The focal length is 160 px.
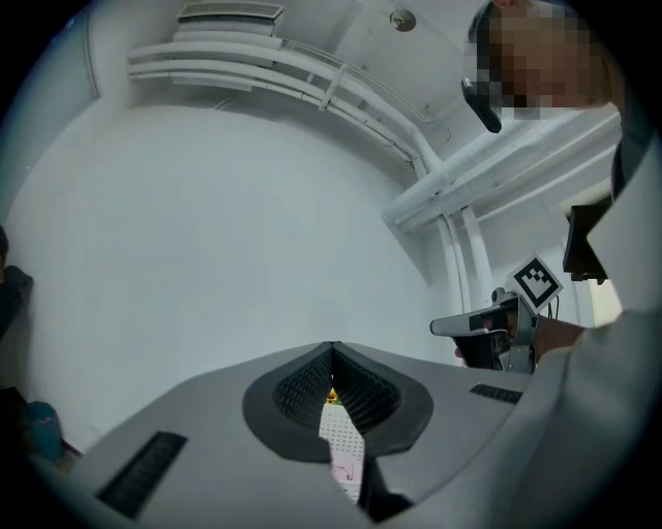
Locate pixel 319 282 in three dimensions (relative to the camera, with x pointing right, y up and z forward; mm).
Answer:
(-63, -90, 769)

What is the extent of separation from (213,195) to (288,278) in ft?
1.88

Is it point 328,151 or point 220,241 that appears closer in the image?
point 220,241

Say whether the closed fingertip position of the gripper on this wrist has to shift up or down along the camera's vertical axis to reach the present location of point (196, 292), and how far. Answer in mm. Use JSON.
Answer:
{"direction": "down", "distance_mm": 61}

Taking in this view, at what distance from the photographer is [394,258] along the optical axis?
1.07m

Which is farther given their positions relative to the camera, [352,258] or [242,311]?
[352,258]

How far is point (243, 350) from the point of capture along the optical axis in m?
0.53

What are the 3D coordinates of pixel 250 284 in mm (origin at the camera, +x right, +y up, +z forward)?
(-346, -86, 622)

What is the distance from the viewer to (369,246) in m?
1.00

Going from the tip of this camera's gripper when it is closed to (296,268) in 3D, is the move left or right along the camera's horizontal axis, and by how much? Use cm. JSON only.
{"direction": "left", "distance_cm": 17.7}

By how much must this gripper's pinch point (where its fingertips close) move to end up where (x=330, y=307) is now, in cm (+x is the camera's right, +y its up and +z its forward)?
(-1.4, -16.0, 65.0)

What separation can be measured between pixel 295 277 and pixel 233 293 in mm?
283

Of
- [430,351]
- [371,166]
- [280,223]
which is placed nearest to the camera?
[280,223]

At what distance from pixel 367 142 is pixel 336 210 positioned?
111.2 centimetres

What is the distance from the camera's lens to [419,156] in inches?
47.53

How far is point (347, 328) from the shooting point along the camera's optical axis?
76.8 centimetres

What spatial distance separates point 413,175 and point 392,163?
280 mm

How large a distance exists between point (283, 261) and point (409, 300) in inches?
34.40

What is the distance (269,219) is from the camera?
74.3cm

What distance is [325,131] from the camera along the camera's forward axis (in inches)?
47.10

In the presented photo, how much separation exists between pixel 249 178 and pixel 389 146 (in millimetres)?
1219

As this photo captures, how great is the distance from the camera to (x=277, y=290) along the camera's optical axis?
2.191 ft

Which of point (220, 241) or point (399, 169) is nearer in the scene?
point (220, 241)

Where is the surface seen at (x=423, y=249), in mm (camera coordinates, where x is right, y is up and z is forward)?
(824, 136, 1281)

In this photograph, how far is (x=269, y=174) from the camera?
81.9cm

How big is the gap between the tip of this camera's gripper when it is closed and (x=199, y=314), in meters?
0.67

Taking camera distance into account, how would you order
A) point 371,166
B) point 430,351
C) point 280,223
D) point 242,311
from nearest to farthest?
1. point 242,311
2. point 280,223
3. point 430,351
4. point 371,166
